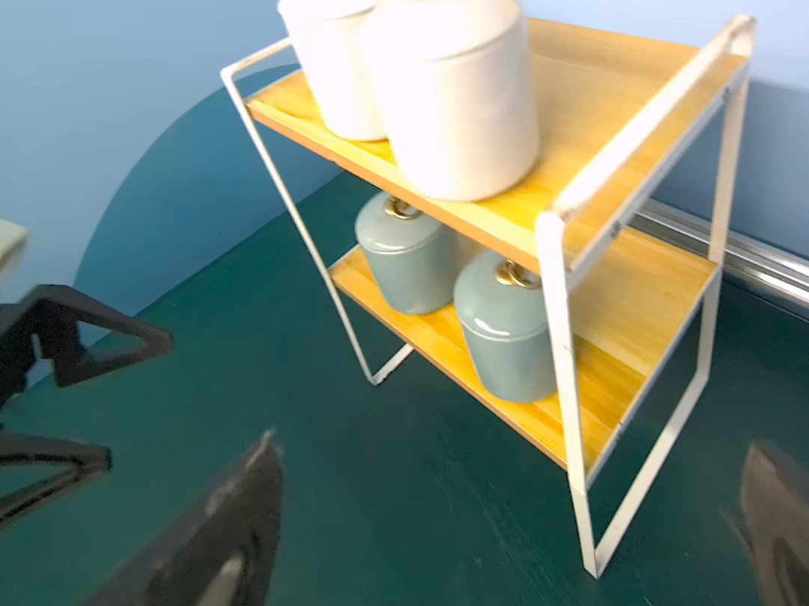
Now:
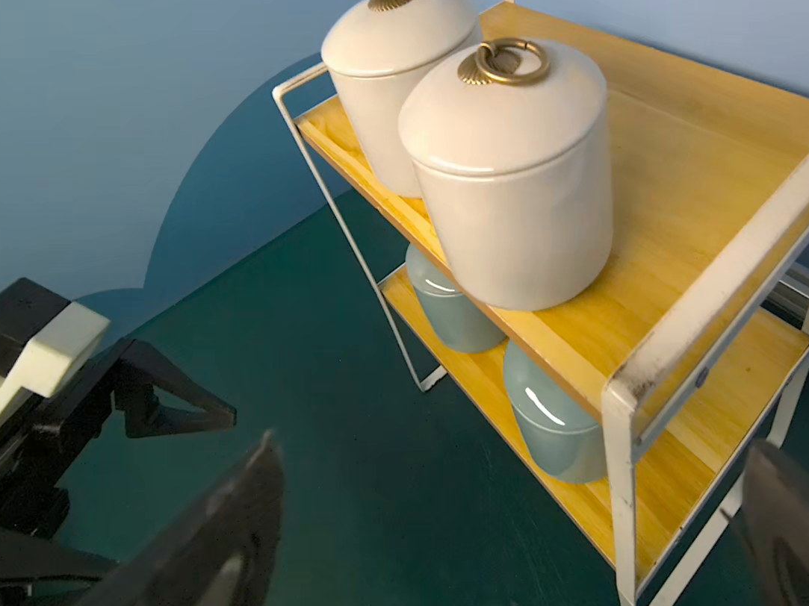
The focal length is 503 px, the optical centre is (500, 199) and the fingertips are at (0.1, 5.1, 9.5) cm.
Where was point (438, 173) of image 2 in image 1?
[395, 65]
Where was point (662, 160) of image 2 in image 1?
[574, 94]
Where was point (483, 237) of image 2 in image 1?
[434, 124]
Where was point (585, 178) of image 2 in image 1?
[512, 75]
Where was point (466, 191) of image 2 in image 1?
[419, 76]
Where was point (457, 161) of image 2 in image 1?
[411, 53]
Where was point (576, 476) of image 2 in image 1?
[527, 395]
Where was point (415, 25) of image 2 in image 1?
out of view
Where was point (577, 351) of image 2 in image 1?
[516, 224]
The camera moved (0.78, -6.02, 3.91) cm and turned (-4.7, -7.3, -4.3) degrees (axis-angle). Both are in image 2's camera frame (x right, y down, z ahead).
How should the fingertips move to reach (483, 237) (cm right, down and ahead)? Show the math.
In image 1: (434, 124)
Lens distortion: small
With the camera's turn undone = (434, 124) rotated by (4.7, 7.3, 4.3) degrees = (505, 80)
Parallax in y = 80 − 237 = -157 px
Pixels from centre = 80 − 199 = -119 px
Depth = (focal length × move down − pixels from centre × move ahead) ÷ parallax = (503 × (-6.02) − (-119) × 3.91) ÷ (-157) = (-3028.06 − (-465.29)) ÷ (-157) = -2562.77 ÷ (-157) = 16.3 cm
Right of the camera = (x − centre x) × depth ÷ focal length = (483 − 500) × 16.3 ÷ 503 = -0.6 cm
Down from the camera = (y − centre y) × depth ÷ focal length = (237 − 199) × 16.3 ÷ 503 = 1.2 cm
Offset = (right, down, depth) − fingertips = (-0.6, 1.2, 16.3) − (0.1, 5.1, 9.5) = (-0.7, -3.9, 6.8) cm
Between the fingers? no
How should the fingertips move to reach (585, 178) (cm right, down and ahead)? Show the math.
In image 1: (512, 75)
Lens distortion: small
With the camera's turn undone = (512, 75) rotated by (4.7, 7.3, 4.3) degrees = (589, 32)
Parallax in y = 32 − 178 = -146 px
Pixels from centre = 32 − 199 = -167 px
Depth = (focal length × move down − pixels from centre × move ahead) ÷ parallax = (503 × (-6.02) − (-167) × 3.91) ÷ (-146) = (-3028.06 − (-652.97)) ÷ (-146) = -2375.09 ÷ (-146) = 16.3 cm
Right of the camera = (x − centre x) × depth ÷ focal length = (585 − 500) × 16.3 ÷ 503 = 2.8 cm
Down from the camera = (y − centre y) × depth ÷ focal length = (178 − 199) × 16.3 ÷ 503 = -0.7 cm
Offset = (right, down, depth) − fingertips = (2.8, -0.7, 16.3) − (0.1, 5.1, 9.5) = (2.7, -5.8, 6.8) cm
Between the fingers? no
